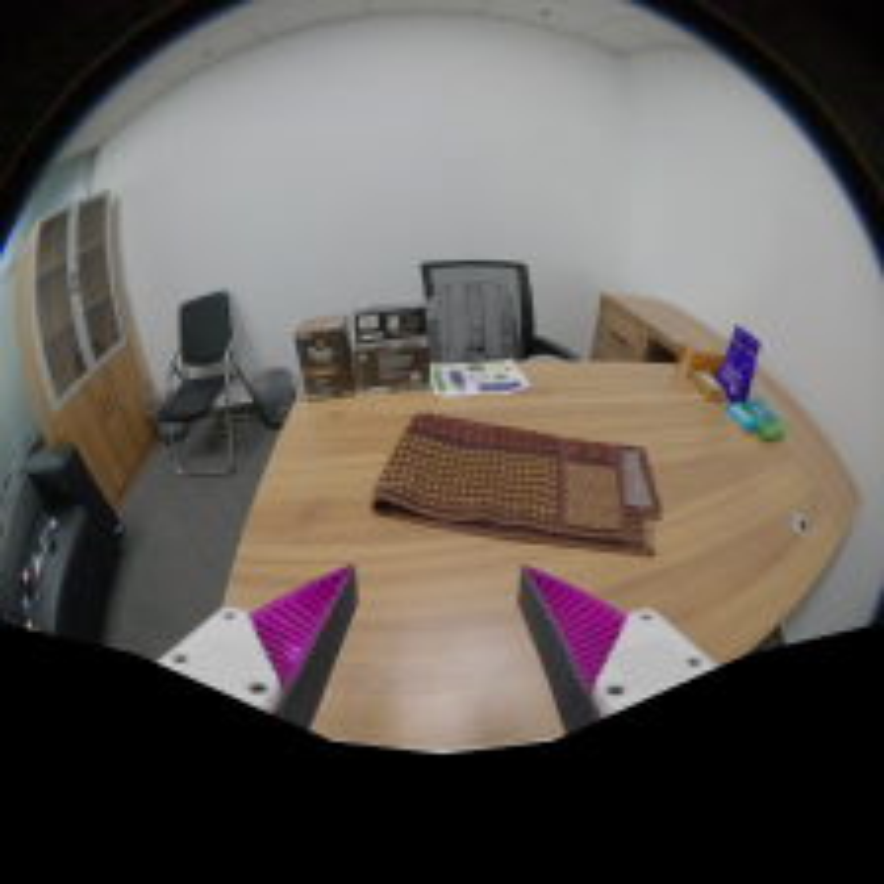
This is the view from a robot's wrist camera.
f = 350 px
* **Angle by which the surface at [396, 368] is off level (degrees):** 87
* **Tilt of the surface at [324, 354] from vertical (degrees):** 1
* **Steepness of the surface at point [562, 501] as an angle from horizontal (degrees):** 4
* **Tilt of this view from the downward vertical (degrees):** 51
